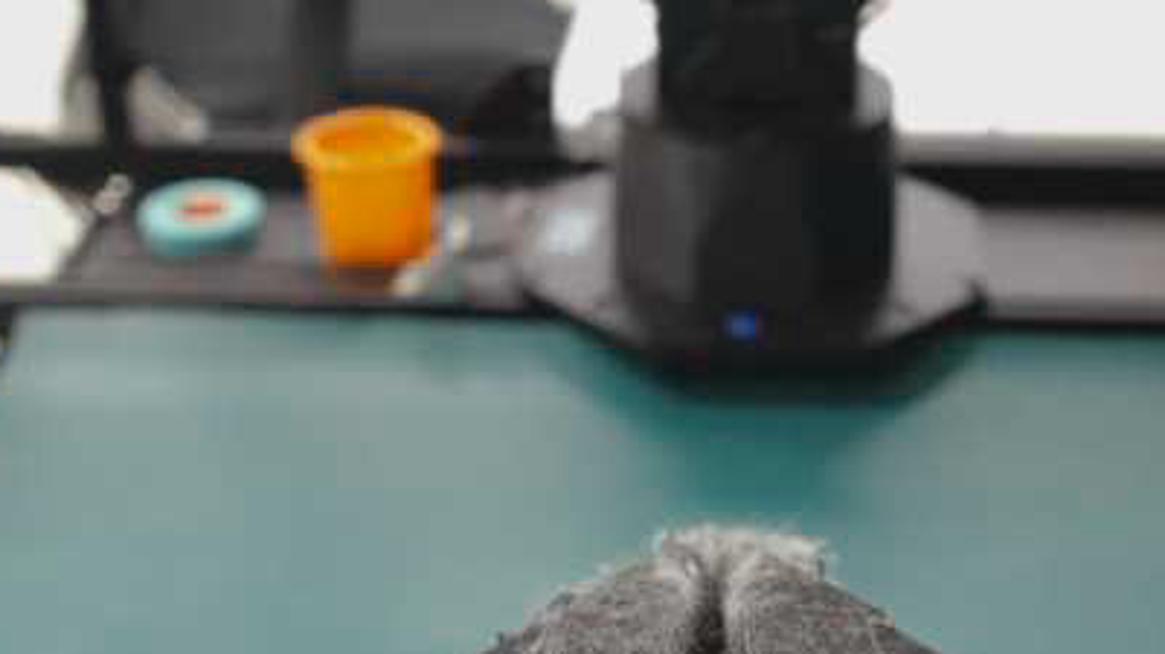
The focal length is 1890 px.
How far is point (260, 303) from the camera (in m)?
0.779
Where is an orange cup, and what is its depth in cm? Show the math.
Location: (370, 184)
Edge pixels: (306, 188), (434, 188)
Span in the image = 434 - 306 = 128 px
Actual span ≈ 5.2 cm
Depth = focal length · actual span / span in the image = 1890 · 5.2 / 128 = 76.8 cm
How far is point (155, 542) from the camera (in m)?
0.644
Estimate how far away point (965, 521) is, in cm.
66.3
